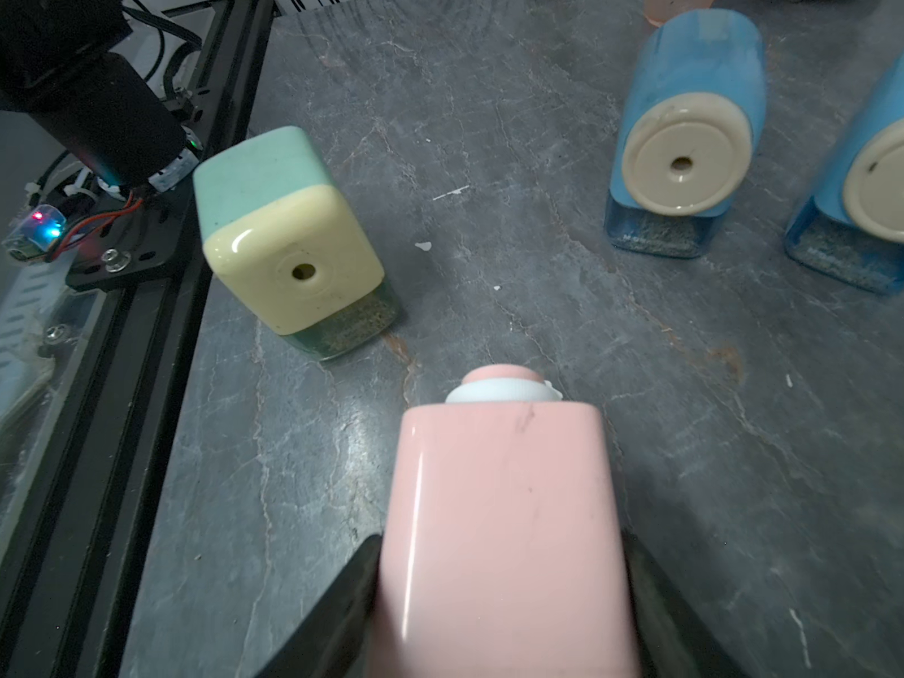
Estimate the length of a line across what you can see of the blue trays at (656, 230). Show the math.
Actual span: about 5.3 cm
Edges: (604, 220), (708, 240)
Apparent span = sqrt((708 - 604)^2 + (240 - 220)^2) = 106 px
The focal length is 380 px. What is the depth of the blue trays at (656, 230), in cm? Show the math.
Distance = focal length * actual span / apparent span = 380 * 5.3 / 106 = 19.0 cm
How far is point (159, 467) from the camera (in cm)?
18.4
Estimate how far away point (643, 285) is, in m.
0.201
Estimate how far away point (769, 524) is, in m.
0.144
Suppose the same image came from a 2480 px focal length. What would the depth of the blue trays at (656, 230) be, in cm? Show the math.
Distance = focal length * actual span / apparent span = 2480 * 5.3 / 106 = 124.0 cm
